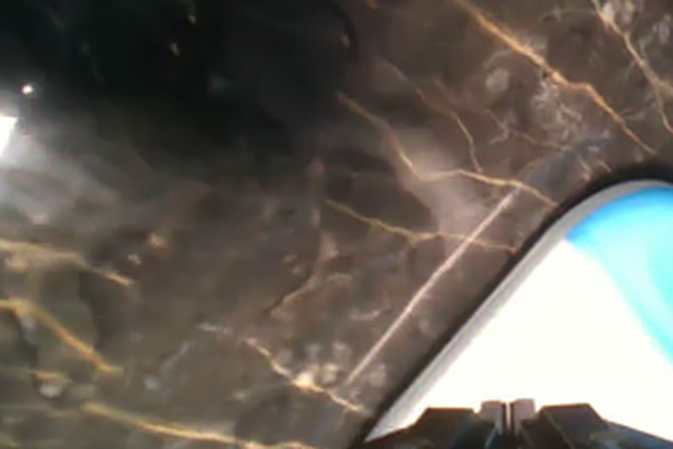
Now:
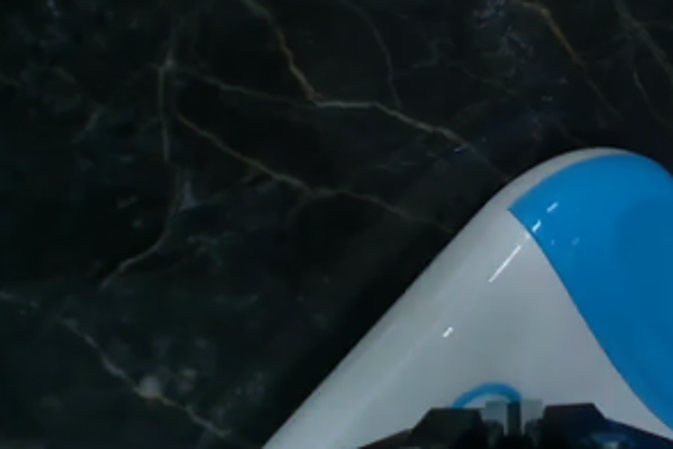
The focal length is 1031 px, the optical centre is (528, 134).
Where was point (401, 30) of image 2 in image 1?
[479, 118]
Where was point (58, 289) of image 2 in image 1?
[244, 321]
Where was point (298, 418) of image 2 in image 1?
[409, 395]
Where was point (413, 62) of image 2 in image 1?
[488, 139]
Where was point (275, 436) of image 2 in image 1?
[393, 408]
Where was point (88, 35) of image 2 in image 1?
[263, 155]
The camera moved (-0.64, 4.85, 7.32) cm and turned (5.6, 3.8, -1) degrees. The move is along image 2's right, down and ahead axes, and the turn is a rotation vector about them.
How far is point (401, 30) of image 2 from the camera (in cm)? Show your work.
Same point in image 1: (479, 118)
Lens distortion: small
Corrected for the turn = (479, 118) rotated by (-5.6, -3.8, 1) degrees = (409, 218)
Shift in y = 218 − 30 = 188 px
Pixels from centre = 218 − 134 = 84 px
Depth = (focal length × move down − pixels from centre × move ahead) / shift = (1031 × 4.85 − 84 × 7.32) / 188 = (5000.35 − 614.88) / 188 = 4385.47 / 188 = 23.3 cm
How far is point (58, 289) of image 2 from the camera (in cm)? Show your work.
Same point in image 1: (244, 321)
Lens distortion: small
Corrected for the turn = (244, 321) rotated by (-5.6, -3.8, 1) degrees = (157, 427)
Shift in y = 427 − 289 = 138 px
Pixels from centre = 427 − 134 = 293 px
Depth = (focal length × move down − pixels from centre × move ahead) / shift = (1031 × 4.85 − 293 × 7.32) / 138 = (5000.35 − 2144.76) / 138 = 2855.59 / 138 = 20.7 cm
